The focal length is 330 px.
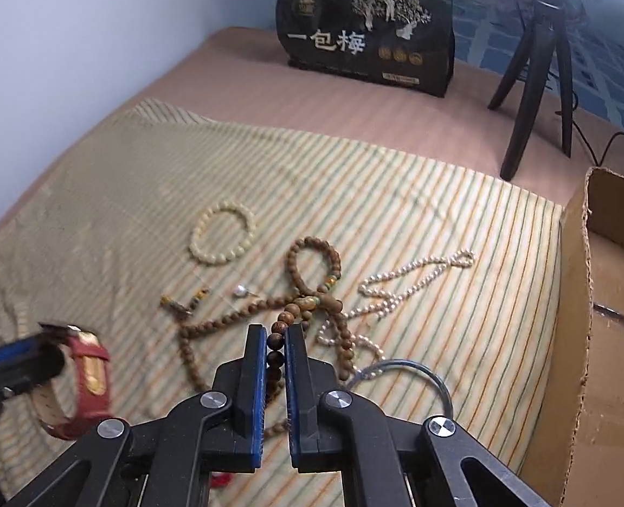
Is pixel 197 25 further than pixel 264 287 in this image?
Yes

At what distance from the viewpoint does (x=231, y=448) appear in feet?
0.208

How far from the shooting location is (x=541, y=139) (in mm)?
310

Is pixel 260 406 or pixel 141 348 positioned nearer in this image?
pixel 260 406

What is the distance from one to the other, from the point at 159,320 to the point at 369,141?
0.253m

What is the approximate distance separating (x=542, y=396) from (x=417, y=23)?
380 mm

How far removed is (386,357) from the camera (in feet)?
0.645

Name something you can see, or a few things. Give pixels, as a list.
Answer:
- brown wooden bead necklace (309, 305)

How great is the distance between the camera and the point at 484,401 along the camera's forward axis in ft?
0.562

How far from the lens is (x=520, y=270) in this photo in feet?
0.714

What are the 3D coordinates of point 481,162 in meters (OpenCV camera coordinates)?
(0.169, -0.087, 0.292)

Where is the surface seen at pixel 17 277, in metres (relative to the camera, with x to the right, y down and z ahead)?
(-0.325, 0.029, 0.263)

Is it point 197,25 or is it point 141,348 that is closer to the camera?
point 141,348

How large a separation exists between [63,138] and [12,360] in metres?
0.434

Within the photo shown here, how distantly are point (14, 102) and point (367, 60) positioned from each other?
0.489 m

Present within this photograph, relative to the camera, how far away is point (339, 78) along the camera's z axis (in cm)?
40.4

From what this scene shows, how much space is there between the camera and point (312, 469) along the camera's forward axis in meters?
0.068

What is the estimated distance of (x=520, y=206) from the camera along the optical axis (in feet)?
0.827
